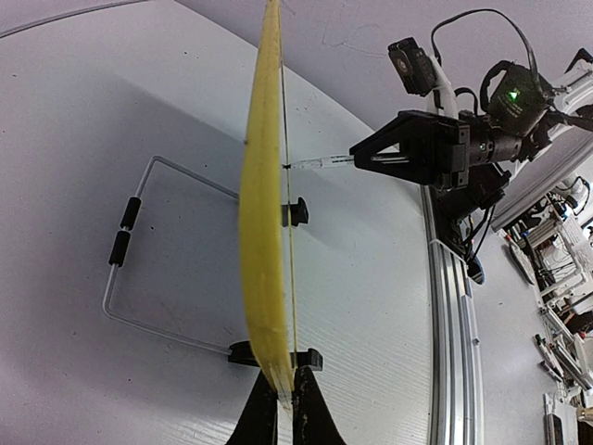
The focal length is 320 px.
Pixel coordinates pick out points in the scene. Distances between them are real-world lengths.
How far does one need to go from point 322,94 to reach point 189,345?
1.846ft

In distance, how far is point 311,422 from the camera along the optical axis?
0.062 metres

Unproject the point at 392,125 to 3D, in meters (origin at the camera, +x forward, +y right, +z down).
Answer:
(0.279, 0.098, -0.086)

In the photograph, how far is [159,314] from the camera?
20.9 cm

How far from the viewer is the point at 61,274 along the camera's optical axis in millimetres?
181

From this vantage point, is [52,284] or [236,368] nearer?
[52,284]

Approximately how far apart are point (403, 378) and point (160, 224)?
0.937 feet

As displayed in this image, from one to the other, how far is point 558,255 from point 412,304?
3.672 meters

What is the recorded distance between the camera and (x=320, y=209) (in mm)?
382

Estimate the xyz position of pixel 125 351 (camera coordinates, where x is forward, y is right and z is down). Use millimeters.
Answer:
(179, -109, 91)

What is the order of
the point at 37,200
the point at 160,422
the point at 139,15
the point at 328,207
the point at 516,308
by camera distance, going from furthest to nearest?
the point at 516,308 > the point at 139,15 > the point at 328,207 > the point at 37,200 > the point at 160,422

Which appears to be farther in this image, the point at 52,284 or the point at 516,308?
the point at 516,308

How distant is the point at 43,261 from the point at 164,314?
100 millimetres

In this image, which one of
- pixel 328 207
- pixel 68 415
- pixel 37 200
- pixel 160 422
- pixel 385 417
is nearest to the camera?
pixel 68 415

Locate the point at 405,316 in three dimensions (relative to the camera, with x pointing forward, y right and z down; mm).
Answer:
(351, 141, 121)

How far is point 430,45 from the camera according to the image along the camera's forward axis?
541mm

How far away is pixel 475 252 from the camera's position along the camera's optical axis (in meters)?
0.532

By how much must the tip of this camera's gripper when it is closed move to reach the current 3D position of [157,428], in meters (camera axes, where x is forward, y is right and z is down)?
(0.066, -0.084, 0.084)

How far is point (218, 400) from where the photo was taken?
0.632 ft

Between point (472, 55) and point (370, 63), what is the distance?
0.736ft

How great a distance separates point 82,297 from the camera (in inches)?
7.20

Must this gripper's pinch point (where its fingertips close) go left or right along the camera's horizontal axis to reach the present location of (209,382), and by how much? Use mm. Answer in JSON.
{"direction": "left", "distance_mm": 56}

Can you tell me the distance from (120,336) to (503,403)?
1.653 ft

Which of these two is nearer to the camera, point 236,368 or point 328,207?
point 236,368

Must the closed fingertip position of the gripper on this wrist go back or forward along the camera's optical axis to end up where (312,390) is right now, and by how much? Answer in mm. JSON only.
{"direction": "back", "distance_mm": 18}

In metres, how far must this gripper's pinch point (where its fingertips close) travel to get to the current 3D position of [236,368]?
0.142

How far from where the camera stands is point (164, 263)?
0.234 metres
